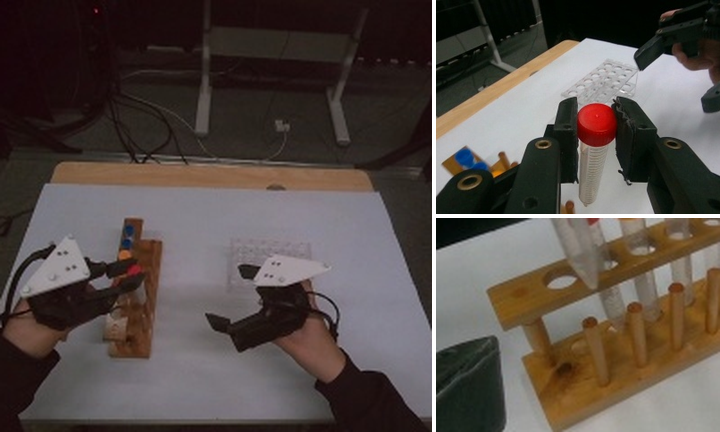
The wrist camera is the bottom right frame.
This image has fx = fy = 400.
> does the camera sit more than 10 cm from the wooden rack at 674,330
Reply YES or NO.
YES
> Please estimate how far the wooden rack at 674,330 lies from point 542,386. (Unit: centimetres) No need to be exact.
10
> In this photo, does point 542,386 lie less than 49 cm from the point the shot was taken from? Reply YES or NO.
YES
> Tell me how far into the scene point 719,325 sits, measured from the camera. (Unit: centimetres) No need to be exact.
30
